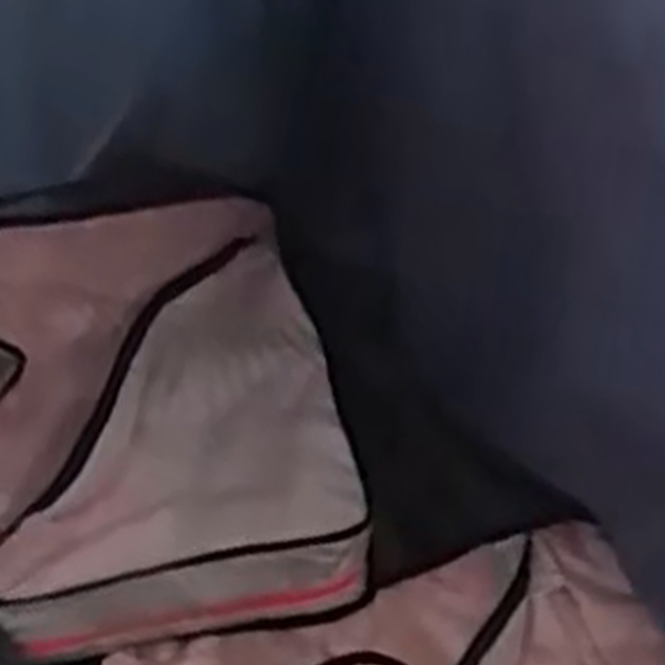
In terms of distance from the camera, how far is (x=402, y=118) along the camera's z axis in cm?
117.9

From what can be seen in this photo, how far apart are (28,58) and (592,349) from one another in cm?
52.4

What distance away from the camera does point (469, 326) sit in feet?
4.160

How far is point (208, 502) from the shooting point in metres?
1.196

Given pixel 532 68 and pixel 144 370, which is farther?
pixel 144 370

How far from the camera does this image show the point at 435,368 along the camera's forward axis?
130.9 centimetres

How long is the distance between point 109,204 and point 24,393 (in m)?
0.216

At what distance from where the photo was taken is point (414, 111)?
3.835 ft

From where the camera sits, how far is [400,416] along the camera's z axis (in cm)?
134.1

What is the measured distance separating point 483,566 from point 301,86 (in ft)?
1.446

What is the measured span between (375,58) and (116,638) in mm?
515

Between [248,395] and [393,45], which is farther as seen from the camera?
[248,395]

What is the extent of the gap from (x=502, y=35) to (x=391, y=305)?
12.96 inches

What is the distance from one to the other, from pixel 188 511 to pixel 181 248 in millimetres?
309

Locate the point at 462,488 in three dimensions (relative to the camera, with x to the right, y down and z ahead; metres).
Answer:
(0.118, 0.141, 1.291)

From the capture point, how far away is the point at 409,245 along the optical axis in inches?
50.79

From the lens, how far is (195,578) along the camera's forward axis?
1.156 metres

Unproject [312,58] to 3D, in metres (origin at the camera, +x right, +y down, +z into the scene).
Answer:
(-0.016, -0.228, 1.183)

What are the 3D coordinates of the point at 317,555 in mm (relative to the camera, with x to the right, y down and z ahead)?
(-12, 181, 1155)

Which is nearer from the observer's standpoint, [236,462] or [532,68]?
[532,68]

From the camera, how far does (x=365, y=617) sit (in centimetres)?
122.1
